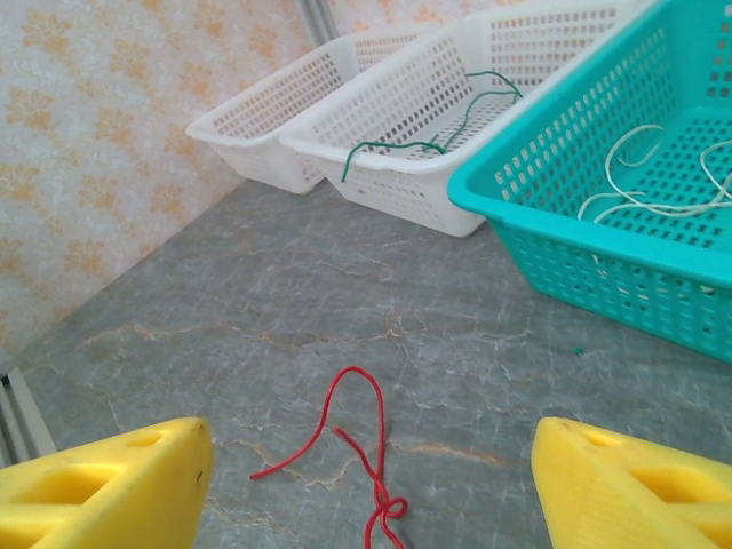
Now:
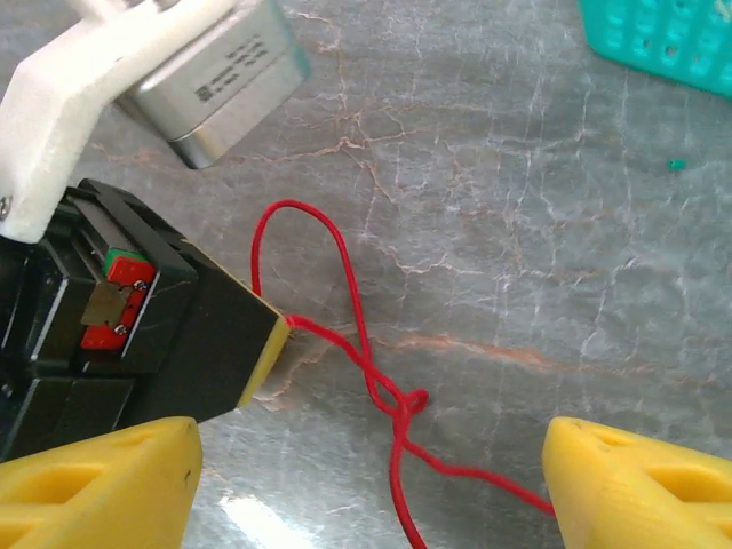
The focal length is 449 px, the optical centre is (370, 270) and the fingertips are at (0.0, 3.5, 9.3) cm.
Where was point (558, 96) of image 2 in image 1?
[514, 312]
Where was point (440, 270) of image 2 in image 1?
[441, 407]
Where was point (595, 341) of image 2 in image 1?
[529, 448]
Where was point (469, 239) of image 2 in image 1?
[459, 389]
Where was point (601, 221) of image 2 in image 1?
[535, 380]
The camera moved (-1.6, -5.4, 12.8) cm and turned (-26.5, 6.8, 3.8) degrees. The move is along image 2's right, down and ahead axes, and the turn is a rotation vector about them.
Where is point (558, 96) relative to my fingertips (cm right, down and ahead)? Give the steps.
In image 1: (514, 312)
Lens distortion: small
Corrected for the turn = (514, 312) rotated by (26.5, -6.8, -3.8) degrees = (460, 90)
Disparity in x = 460 - 558 = -98 px
Pixels from centre = 460 - 370 = 90 px
Depth = (focal length · move right - pixels from centre · move ahead) / disparity = (449 · (-1.6) - 90 · 12.8) / (-98) = (-718.4 - 1152) / (-98) = -1870.4 / (-98) = 19.1 cm
Right of the camera = (x - centre x) · depth / focal length = (558 - 370) · 19.1 / 449 = 8.0 cm
Down from the camera = (y - centre y) · depth / focal length = (96 - 270) · 19.1 / 449 = -7.4 cm
Offset = (right, down, depth) - fingertips = (8.0, -7.4, 19.1) - (0.0, 3.5, 9.3) = (8.0, -10.9, 9.8) cm
Is that point where the fingertips would close? no
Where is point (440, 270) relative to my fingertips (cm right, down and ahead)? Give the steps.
In image 1: (441, 407)
Lens distortion: small
Corrected for the turn = (441, 407) rotated by (26.5, -6.8, -3.8) degrees = (387, 191)
Disparity in y = 191 - 270 = -79 px
Pixels from centre = 191 - 270 = -79 px
Depth = (focal length · move down - pixels from centre · move ahead) / disparity = (449 · (-5.4) - (-79) · 12.8) / (-79) = (-2424.6 - (-1011.2)) / (-79) = -1413.4 / (-79) = 17.9 cm
Right of the camera = (x - centre x) · depth / focal length = (440 - 370) · 17.9 / 449 = 2.8 cm
Down from the camera = (y - centre y) · depth / focal length = (270 - 270) · 17.9 / 449 = 0.0 cm
Offset = (right, down, depth) - fingertips = (2.8, 0.0, 17.9) - (0.0, 3.5, 9.3) = (2.8, -3.5, 8.6) cm
Is that point where the fingertips would close? no
